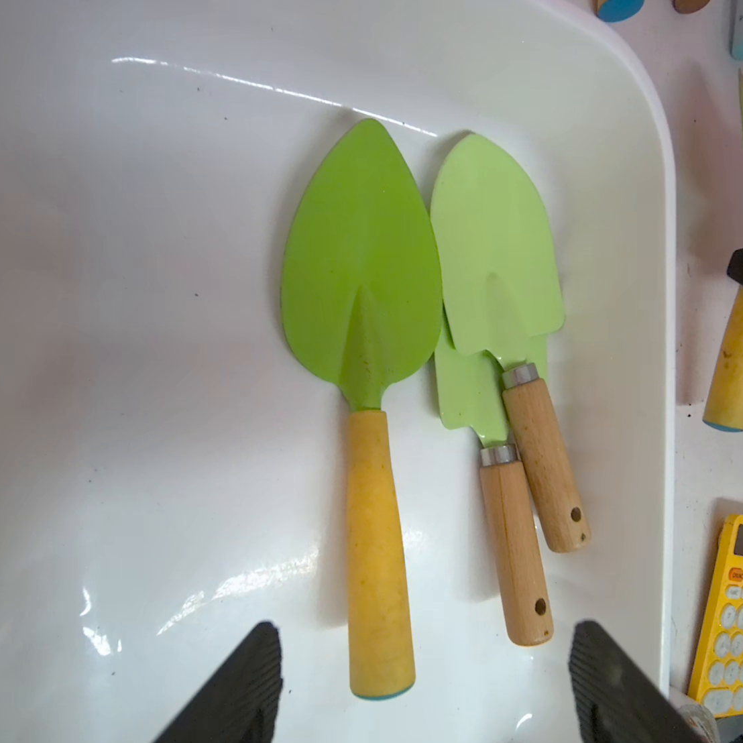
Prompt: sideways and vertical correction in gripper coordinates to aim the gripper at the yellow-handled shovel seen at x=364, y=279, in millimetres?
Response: 25 mm left, then 43 mm up

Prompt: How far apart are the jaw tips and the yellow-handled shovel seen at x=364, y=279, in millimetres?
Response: approximately 140 mm

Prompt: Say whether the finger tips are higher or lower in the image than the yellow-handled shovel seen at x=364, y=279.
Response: lower

